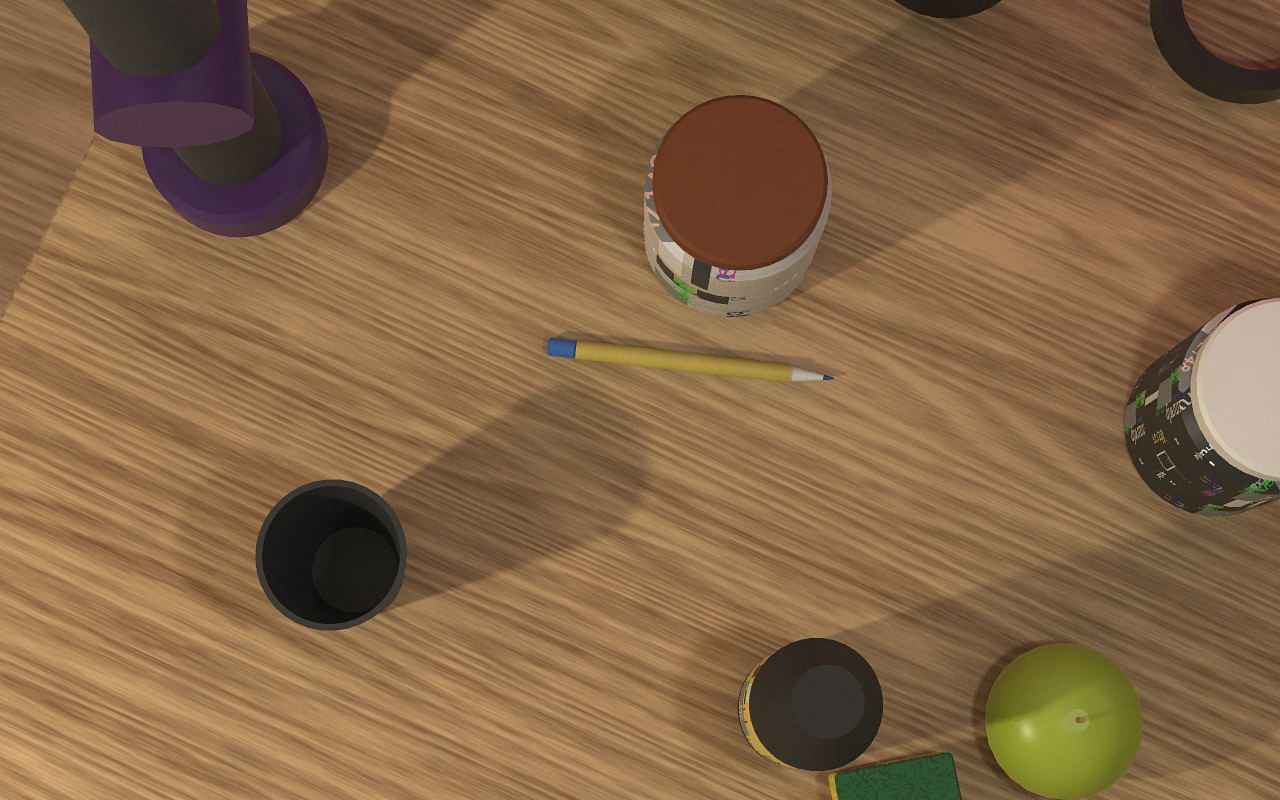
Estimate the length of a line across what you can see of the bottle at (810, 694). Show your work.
Physical span: about 5.6 cm
Endpoints: (810, 638), (810, 770)
Apparent span = 770 - 638 = 132 px
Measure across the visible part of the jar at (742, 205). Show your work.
Physical span: about 8.5 cm
Endpoints: (644, 203), (829, 208)
Apparent span = sqrt((829 - 644)^2 + (208 - 203)^2) = 185 px
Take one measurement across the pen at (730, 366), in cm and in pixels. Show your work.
Physical span: about 14.2 cm
Endpoints: (547, 346), (833, 378)
Apparent span = sqrt((833 - 547)^2 + (378 - 346)^2) = 288 px
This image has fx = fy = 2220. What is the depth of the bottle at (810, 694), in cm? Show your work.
Depth = focal length * physical span / apparent span = 2220 * 5.6 / 132 = 94.2 cm
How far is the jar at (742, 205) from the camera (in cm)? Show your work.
Depth = focal length * physical span / apparent span = 2220 * 8.5 / 185 = 102.0 cm
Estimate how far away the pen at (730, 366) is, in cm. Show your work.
Depth = focal length * physical span / apparent span = 2220 * 14.2 / 288 = 109.5 cm
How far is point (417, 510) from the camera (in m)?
1.09
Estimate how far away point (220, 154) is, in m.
1.03
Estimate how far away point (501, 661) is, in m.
1.08
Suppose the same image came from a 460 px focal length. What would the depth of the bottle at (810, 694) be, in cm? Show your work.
Depth = focal length * physical span / apparent span = 460 * 5.6 / 132 = 19.5 cm
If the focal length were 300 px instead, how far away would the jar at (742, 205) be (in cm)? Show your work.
Depth = focal length * physical span / apparent span = 300 * 8.5 / 185 = 13.8 cm
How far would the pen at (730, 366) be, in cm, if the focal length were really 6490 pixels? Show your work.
Depth = focal length * physical span / apparent span = 6490 * 14.2 / 288 = 320.0 cm
